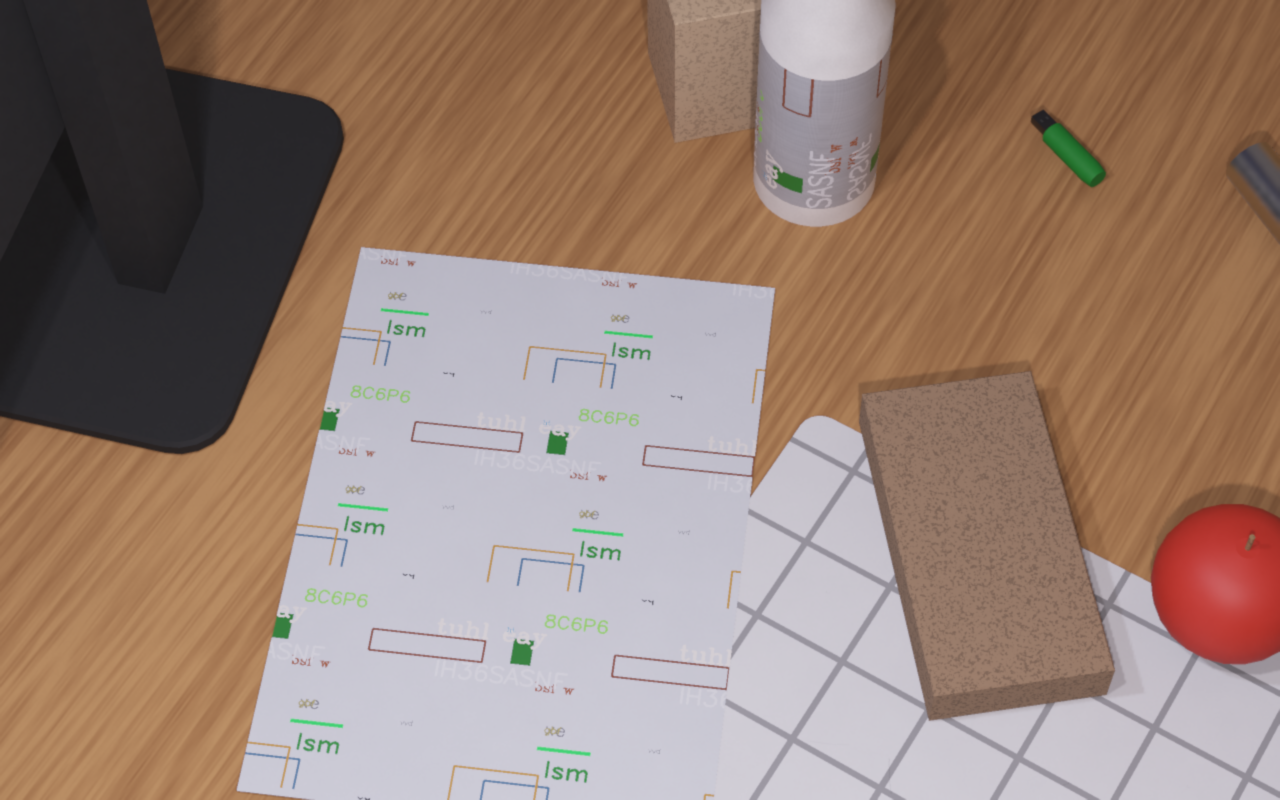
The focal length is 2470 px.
Is the plug located at 1068,149 out past 0.97 meters from the camera? Answer in JSON. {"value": true}
How far apart, point to point, are the plug located at 1068,149 and the spot at 836,177 (meters)? Answer in JSON. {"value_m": 0.13}
Compute the depth of the spot at 1005,519 in camera coordinates. In meters, please. Answer in JSON. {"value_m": 1.13}
I'd like to know the distance between the box located at 983,547 and the spot at 636,338. In meters, please. Answer in JSON. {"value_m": 0.21}
Find the depth of the spot at 636,338. In meters, please. Answer in JSON. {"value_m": 1.22}
Find the depth of the box located at 983,547. In meters, please. Answer in JSON. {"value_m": 1.12}
How far is the spot at 836,177 from where the picture was taken (meters)? Answer in JSON. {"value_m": 1.22}
